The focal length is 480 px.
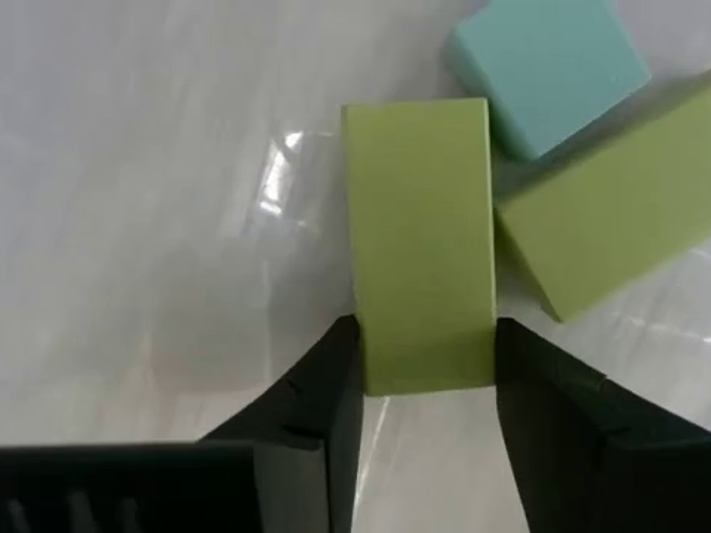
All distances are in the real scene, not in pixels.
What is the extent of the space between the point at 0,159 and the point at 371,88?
3.30 inches

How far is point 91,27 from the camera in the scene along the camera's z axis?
10.7 cm

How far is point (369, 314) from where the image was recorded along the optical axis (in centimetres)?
9.7

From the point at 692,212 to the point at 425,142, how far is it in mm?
58

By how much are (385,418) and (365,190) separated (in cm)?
5.9

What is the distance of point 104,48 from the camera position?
108 millimetres

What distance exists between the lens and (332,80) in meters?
0.108

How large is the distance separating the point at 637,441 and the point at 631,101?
3.28 inches

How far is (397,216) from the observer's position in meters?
0.095

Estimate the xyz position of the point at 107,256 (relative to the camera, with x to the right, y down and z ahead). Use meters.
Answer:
(-0.057, -0.002, 0.115)

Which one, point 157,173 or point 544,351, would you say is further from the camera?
point 157,173

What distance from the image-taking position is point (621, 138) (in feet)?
0.314

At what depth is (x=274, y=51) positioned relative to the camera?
10.7 cm

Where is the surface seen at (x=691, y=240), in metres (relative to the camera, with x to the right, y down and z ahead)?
(0.071, -0.005, 0.096)

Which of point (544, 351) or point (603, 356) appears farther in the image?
point (603, 356)

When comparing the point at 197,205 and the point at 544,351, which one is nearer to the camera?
the point at 544,351

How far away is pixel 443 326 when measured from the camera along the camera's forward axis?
0.320ft
